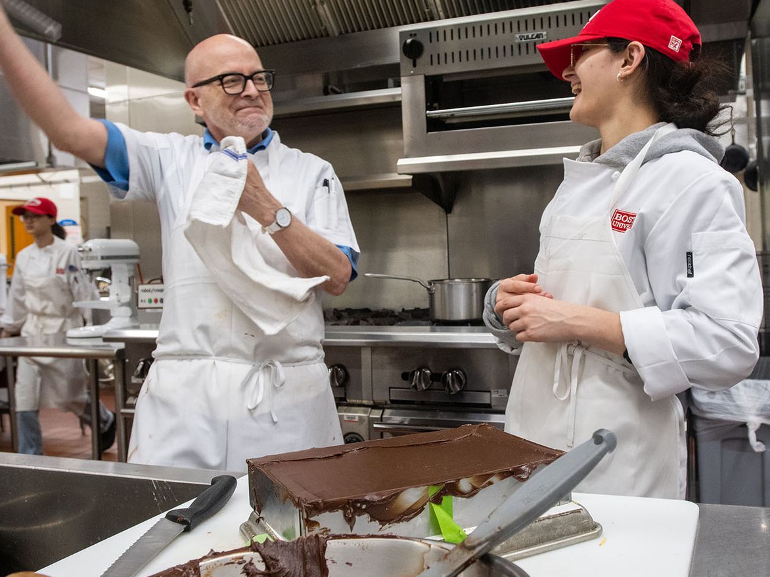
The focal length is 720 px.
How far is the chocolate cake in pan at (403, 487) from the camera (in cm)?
84.9
